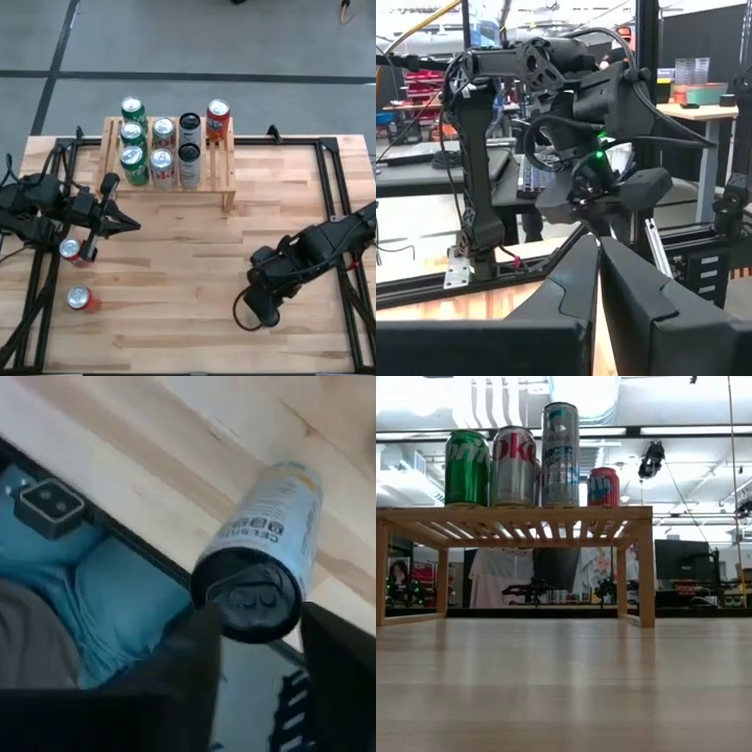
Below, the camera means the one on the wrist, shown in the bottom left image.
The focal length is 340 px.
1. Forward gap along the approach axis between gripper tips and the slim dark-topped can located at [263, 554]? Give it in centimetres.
4
